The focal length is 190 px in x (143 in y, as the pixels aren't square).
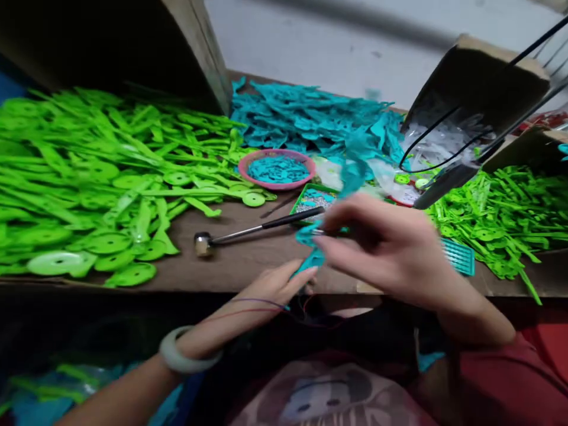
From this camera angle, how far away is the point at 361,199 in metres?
0.11

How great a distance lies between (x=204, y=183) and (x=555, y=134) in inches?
34.40

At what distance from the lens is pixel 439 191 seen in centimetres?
26.6

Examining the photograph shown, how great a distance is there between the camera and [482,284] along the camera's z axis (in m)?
0.32

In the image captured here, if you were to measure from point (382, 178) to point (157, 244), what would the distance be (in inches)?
19.24

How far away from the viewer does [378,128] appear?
0.54 meters

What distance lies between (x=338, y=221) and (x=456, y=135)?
29.30 inches

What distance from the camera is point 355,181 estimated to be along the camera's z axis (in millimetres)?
253

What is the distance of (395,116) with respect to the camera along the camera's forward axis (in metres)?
0.60

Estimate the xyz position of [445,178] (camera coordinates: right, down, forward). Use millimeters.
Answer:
(249, -76, 239)

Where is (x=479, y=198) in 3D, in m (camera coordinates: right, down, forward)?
(0.531, -0.057, 0.382)

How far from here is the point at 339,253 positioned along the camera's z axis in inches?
4.56

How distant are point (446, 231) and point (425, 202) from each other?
18.4 cm

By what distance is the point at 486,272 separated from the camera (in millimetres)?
326

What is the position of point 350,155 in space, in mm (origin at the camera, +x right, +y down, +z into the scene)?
(174, -212, 505)

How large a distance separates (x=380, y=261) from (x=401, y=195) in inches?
16.58

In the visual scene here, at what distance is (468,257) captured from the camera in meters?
0.34
